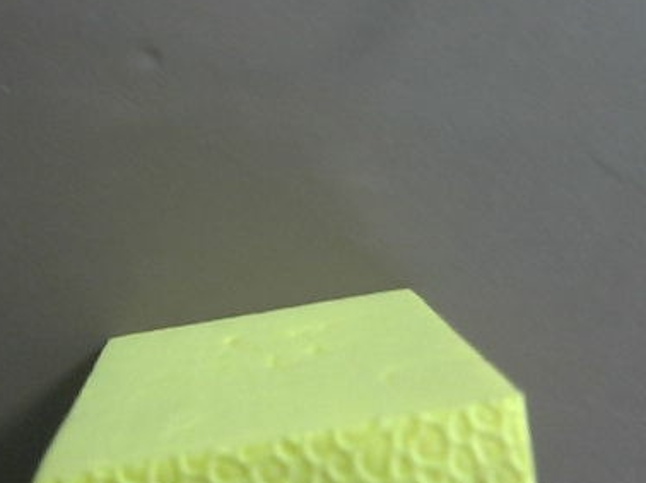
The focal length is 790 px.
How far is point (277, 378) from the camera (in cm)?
11.9
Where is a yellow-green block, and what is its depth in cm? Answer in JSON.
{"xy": [301, 449], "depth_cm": 9.7}
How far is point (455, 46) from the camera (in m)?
0.16
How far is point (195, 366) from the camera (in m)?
0.13
